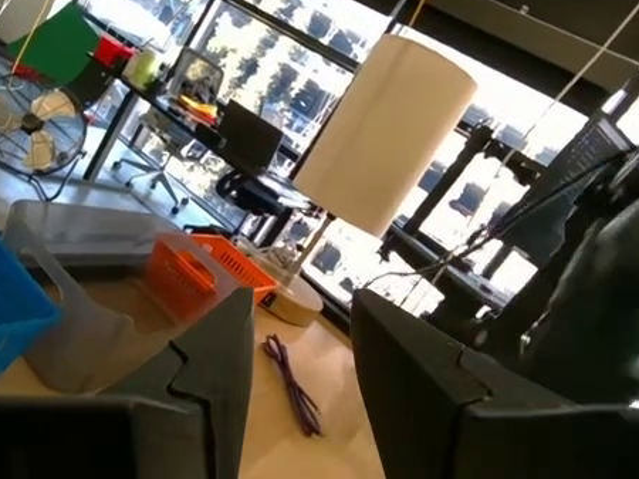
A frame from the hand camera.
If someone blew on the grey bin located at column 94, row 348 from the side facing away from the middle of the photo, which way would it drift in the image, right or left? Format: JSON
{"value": "right"}
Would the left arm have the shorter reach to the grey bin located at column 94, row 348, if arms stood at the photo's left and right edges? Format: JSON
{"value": "yes"}
